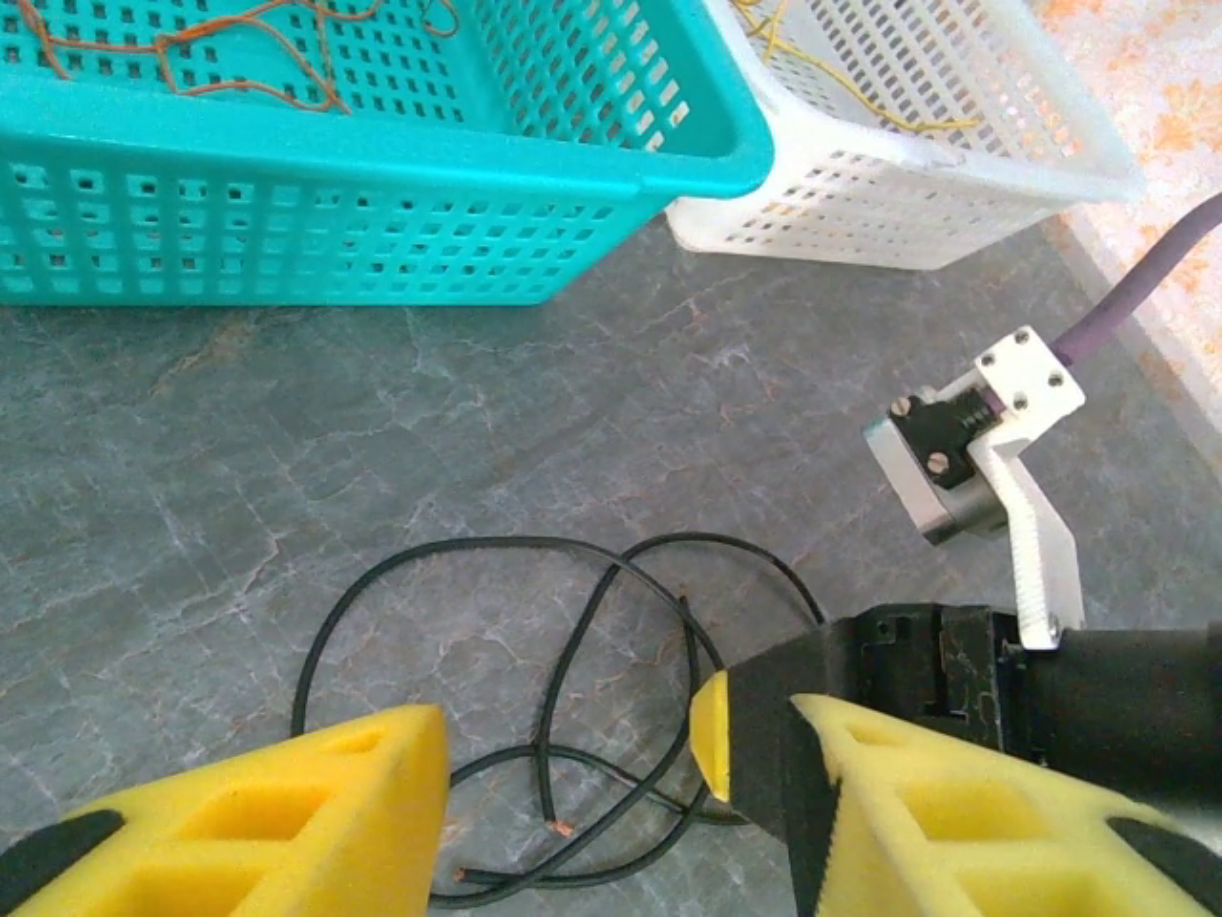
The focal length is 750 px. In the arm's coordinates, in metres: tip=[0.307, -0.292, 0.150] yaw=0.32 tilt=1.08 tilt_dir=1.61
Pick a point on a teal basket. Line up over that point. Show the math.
Teal basket: pixel (503, 151)
Where the gripper would land: (387, 840)
Error right in the picture ≈ -0.015 m, after correcting for the viewing angle (in raw pixels, the point is right of the landing spot)
Error up in the picture ≈ 0.142 m
Picture right, in the arm's axes = (cos(yaw), sin(yaw)) = (cos(0.32), sin(0.32)) = (0.949, 0.315)
Picture up, in the arm's axes = (-sin(yaw), cos(yaw)) = (-0.315, 0.949)
Move = error right × picture right + error up × picture up = -0.015 × (0.949, 0.315) + 0.142 × (-0.315, 0.949) = (-0.059, 0.130) m
New position = tip + move = (0.307, -0.292) + (-0.059, 0.130) = (0.248, -0.162) m
Length of the move = √((-0.059)² + 0.130²) = 0.143 m
Lined up before moving (within 0.02 m)? 0.143 ≥ 0.02, so no
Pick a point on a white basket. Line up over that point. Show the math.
White basket: pixel (863, 191)
Where the gripper would land: (387, 840)
Error right in the picture ≈ 0.148 m
Error up in the picture ≈ 0.245 m
Picture right, in the arm's axes = (cos(yaw), sin(yaw)) = (cos(0.32), sin(0.32)) = (0.949, 0.315)
Picture up, in the arm's axes = (-sin(yaw), cos(yaw)) = (-0.315, 0.949)
Move = error right × picture right + error up × picture up = 0.148 × (0.949, 0.315) + 0.245 × (-0.315, 0.949) = (0.063, 0.279) m
New position = tip + move = (0.307, -0.292) + (0.063, 0.279) = (0.370, -0.013) m
Length of the move = √(0.063² + 0.279²) = 0.286 m
Lined up before moving (within 0.02 m)? 0.286 ≥ 0.02, so no
